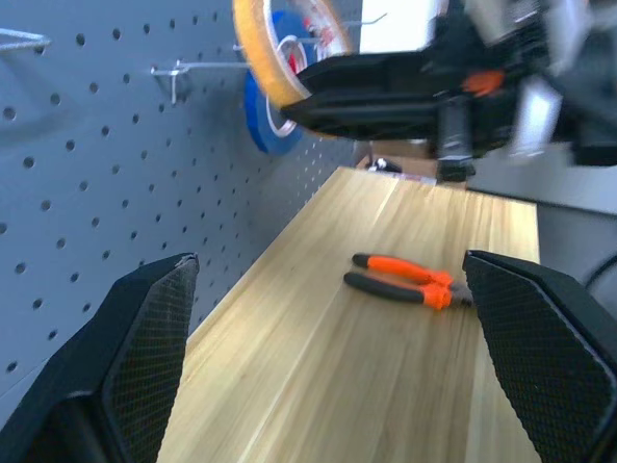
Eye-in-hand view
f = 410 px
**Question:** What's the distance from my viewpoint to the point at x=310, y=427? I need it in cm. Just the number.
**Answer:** 29.5

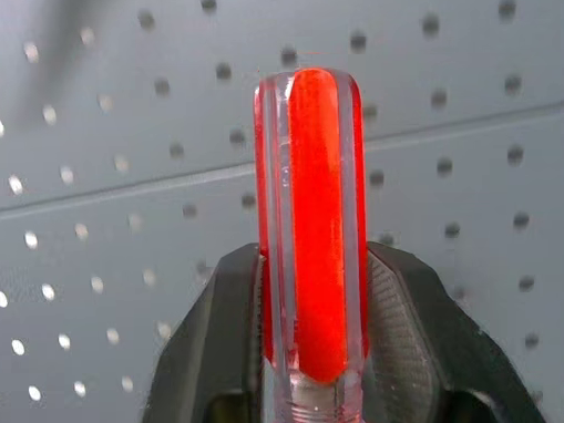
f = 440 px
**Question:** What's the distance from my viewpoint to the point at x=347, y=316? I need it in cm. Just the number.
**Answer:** 9.1

